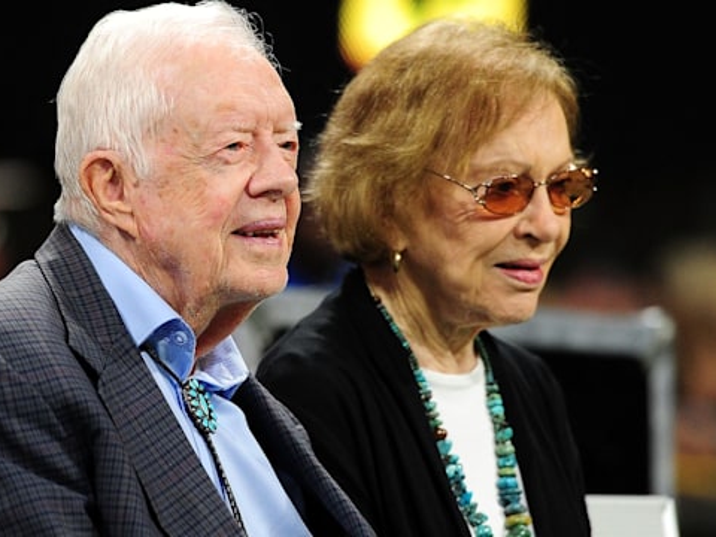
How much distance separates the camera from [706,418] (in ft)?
45.0

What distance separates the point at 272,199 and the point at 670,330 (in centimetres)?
348

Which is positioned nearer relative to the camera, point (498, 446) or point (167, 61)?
point (167, 61)

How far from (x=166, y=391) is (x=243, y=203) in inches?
11.8

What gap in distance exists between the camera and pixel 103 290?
4591 millimetres

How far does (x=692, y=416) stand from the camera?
13701 millimetres

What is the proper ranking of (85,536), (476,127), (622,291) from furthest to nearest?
(622,291), (476,127), (85,536)

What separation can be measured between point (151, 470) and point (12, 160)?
36.4 feet

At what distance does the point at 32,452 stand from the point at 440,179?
7.34 feet

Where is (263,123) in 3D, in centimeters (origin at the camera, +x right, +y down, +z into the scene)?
(-14, -21, 481)

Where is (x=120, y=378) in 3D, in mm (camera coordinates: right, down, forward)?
(-317, 146, 4450)

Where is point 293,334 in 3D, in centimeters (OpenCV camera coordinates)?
(-12, 12, 617)

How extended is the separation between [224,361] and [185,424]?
1.58 feet

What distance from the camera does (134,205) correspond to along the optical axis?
464 centimetres

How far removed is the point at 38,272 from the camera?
4.64m

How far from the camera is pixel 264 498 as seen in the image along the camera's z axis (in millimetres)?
4956

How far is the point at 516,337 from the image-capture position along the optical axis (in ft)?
27.4

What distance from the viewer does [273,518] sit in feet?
16.2

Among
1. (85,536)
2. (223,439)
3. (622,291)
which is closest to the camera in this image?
(85,536)

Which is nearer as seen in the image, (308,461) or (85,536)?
(85,536)

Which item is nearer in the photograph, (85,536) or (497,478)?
(85,536)

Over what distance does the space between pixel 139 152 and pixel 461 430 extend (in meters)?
1.79

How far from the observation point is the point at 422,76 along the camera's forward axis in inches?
246
